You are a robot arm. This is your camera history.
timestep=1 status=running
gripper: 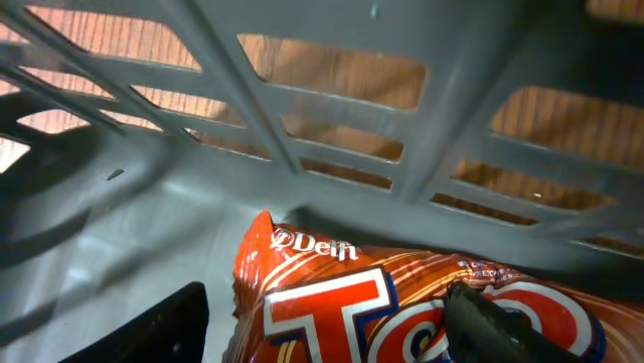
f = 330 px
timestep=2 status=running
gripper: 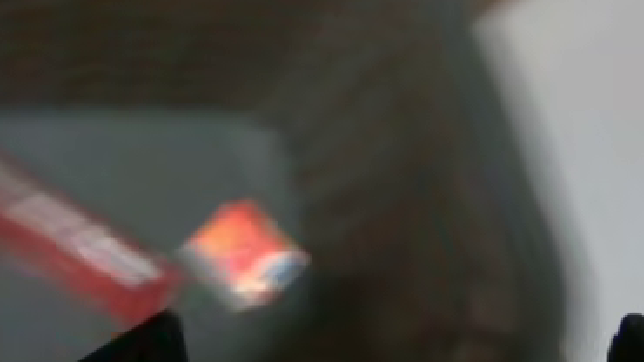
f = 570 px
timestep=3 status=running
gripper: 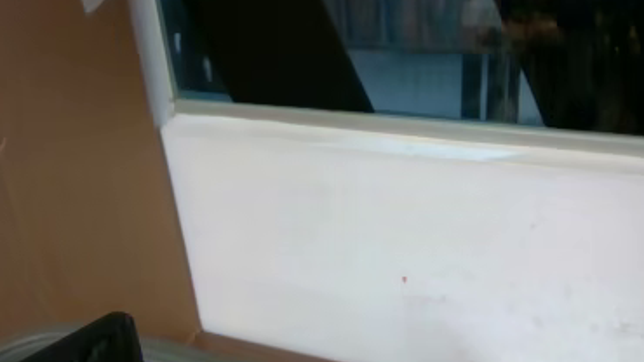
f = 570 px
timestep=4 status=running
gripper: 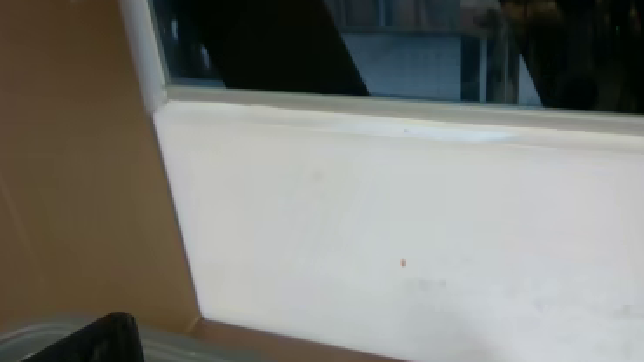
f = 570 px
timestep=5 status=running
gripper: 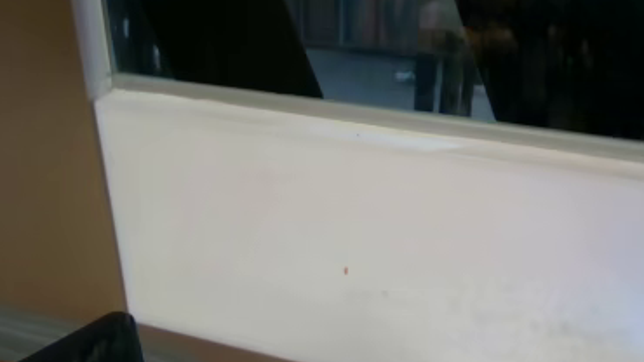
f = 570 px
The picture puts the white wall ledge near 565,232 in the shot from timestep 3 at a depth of 62.6 cm.
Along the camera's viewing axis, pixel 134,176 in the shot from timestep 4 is 78.3 cm out.
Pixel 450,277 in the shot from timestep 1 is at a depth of 10.4 cm.
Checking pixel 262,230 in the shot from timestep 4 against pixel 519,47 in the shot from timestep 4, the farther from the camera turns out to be pixel 262,230 in the shot from timestep 4.
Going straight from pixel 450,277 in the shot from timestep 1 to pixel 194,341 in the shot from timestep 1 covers 7.9 cm.
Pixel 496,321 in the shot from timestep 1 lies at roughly 6.9 cm from the camera.
